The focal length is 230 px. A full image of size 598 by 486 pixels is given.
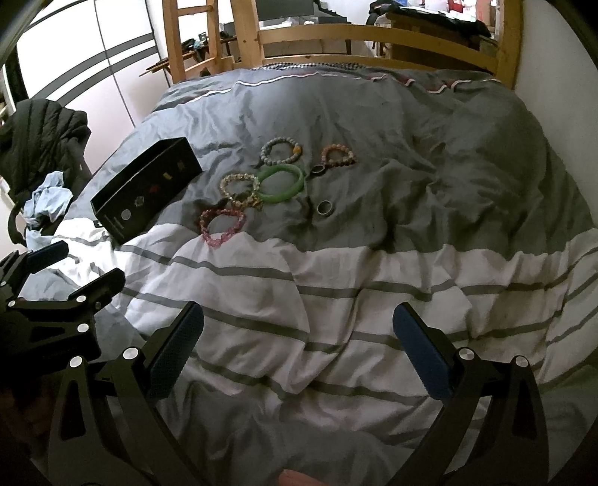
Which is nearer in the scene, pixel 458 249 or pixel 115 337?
pixel 115 337

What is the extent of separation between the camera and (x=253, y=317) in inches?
7.96

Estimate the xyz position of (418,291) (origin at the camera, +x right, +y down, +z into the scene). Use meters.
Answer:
(0.116, 0.048, 0.199)

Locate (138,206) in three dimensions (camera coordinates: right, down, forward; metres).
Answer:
(-0.224, -0.050, 0.263)

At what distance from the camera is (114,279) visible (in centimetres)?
12.3

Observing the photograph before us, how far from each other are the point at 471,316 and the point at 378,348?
0.089 meters

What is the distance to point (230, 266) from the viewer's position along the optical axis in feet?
0.767

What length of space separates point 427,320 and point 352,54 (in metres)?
2.098

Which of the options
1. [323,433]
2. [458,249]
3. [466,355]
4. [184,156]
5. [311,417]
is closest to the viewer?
[466,355]

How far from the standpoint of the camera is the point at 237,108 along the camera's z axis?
43.7cm

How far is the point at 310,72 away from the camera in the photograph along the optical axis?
50.8 cm

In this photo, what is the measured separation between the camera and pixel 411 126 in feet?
1.100

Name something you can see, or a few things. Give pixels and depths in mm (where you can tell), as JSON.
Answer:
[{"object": "striped duvet", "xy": [336, 284], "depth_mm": 217}, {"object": "bracelets", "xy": [278, 181]}]

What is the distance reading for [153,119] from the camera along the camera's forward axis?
20.84 inches

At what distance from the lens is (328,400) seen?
0.540 feet

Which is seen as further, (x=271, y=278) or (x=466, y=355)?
(x=271, y=278)

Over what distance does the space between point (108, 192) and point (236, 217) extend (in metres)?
0.259

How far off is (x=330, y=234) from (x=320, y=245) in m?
0.017
